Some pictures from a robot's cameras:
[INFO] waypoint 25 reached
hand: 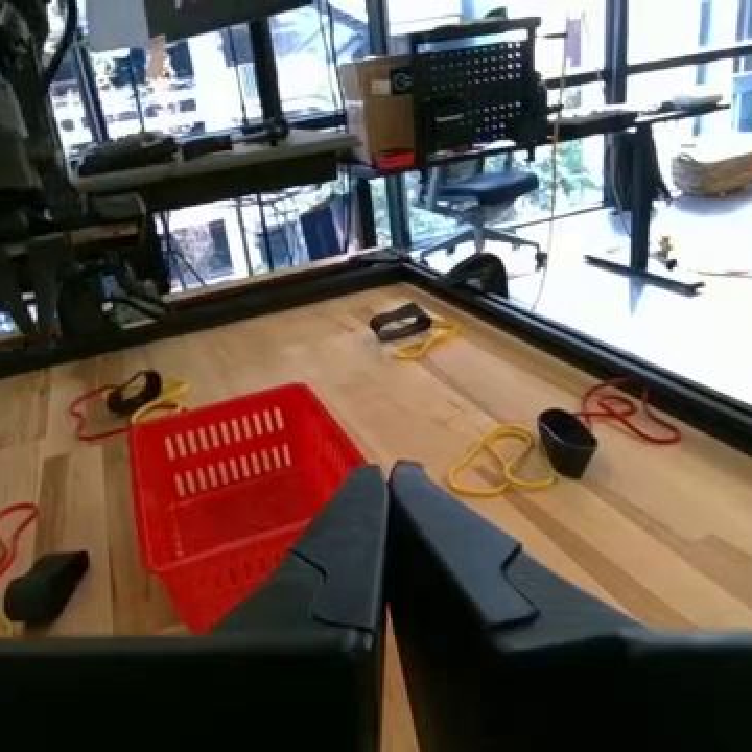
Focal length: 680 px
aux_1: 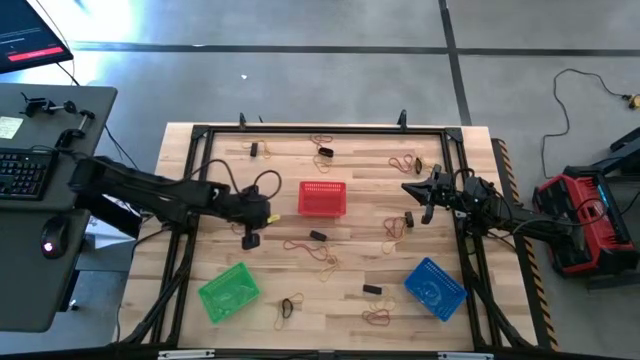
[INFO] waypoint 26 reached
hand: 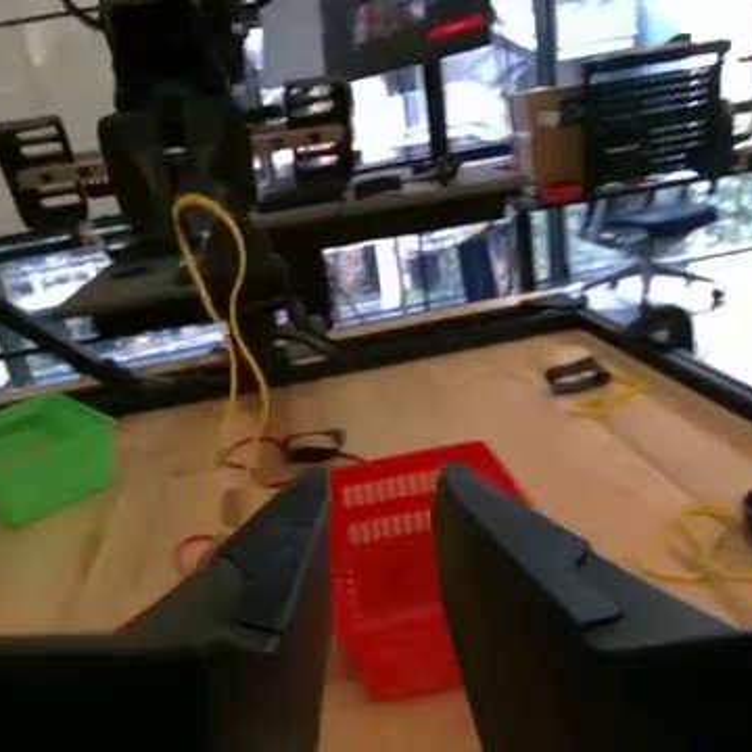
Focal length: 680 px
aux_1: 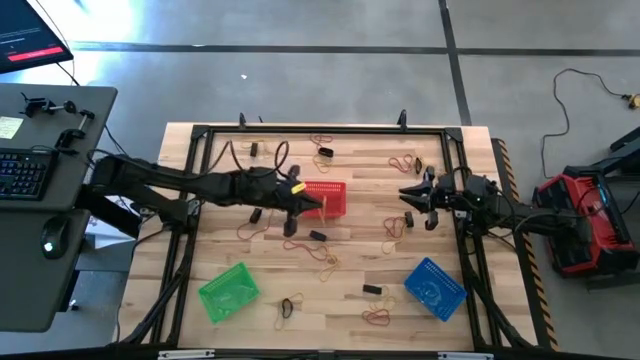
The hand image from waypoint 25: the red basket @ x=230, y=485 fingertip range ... 336 millimeters
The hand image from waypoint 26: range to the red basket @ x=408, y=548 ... 428 millimeters
